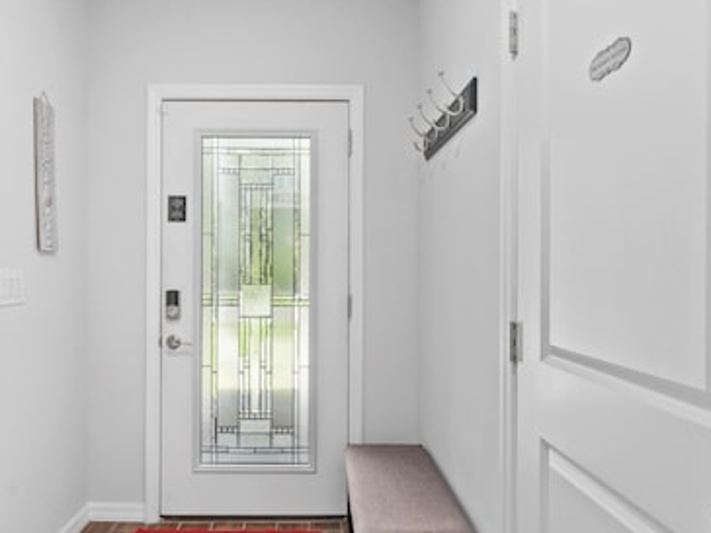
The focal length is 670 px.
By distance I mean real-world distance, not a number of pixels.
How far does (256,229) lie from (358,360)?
0.82 m

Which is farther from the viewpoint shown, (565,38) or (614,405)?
(565,38)

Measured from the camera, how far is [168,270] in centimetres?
328

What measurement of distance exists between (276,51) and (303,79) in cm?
19

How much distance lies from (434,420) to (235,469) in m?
1.08

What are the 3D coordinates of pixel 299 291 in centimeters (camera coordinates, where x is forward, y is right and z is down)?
(333, -28, 13)

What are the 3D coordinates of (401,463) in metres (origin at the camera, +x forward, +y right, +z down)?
(2.80, 0.19, 0.83)

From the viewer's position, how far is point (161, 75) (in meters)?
3.30

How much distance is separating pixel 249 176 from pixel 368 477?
5.18ft

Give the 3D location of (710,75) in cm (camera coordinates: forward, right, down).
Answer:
(98, 49, -26)

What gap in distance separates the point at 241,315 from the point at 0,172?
1.34m

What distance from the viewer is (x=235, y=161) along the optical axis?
3319 millimetres

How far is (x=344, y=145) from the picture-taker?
11.0 ft

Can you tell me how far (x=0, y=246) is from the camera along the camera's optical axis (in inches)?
90.7

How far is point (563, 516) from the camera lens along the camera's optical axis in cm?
144

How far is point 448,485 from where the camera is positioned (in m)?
2.51

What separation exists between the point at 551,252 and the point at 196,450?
7.59 feet

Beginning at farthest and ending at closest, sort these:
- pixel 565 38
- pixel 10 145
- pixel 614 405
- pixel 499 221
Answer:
1. pixel 10 145
2. pixel 499 221
3. pixel 565 38
4. pixel 614 405

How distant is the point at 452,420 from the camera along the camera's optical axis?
8.24ft

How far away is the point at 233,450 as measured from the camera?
3295 millimetres

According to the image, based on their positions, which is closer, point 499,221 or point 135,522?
point 499,221

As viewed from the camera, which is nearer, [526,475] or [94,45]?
[526,475]

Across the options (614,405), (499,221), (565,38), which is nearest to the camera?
(614,405)
